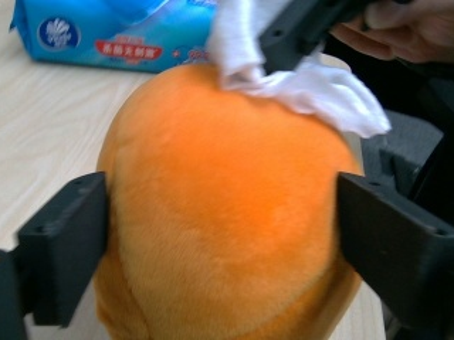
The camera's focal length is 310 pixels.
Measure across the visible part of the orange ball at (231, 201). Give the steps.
Actual span ≈ 6.5 cm
Edges: (111, 201), (335, 201)
Span in the image = 335 − 111 = 224 px
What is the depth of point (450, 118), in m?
0.285
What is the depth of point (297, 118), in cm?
9.7
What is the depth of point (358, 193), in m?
0.084
